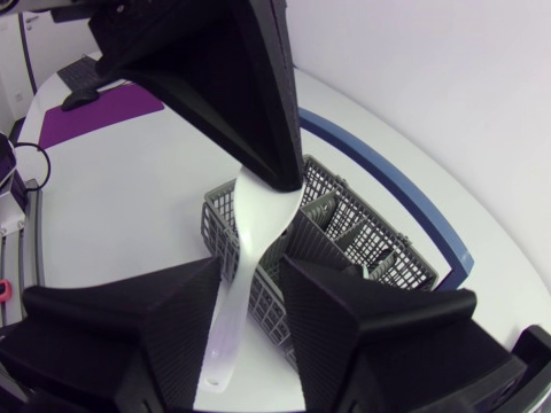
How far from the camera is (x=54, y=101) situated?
566mm

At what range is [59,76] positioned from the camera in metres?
0.708

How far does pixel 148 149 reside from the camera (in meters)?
0.469

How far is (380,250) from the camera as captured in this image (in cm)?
28.4

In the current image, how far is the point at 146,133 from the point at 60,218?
267 millimetres

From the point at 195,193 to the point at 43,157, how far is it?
0.393 meters

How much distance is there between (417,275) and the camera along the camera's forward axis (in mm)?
248

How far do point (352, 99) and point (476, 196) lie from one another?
50.2cm

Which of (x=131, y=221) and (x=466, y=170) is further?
(x=466, y=170)

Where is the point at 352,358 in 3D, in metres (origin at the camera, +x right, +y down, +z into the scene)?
(0.015, 0.028, 0.041)

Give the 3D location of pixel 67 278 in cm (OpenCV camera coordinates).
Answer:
(-28.5, 10.5, 26.7)

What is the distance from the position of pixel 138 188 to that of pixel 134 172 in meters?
0.045

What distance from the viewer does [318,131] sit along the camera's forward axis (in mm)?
189

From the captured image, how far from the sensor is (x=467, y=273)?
0.127m

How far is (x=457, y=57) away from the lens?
455 mm

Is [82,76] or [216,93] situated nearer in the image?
[216,93]

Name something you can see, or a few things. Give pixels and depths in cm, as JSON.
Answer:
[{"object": "long white plastic utensil", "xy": [263, 224], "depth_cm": 10.1}]

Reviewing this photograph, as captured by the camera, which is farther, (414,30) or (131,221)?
(414,30)
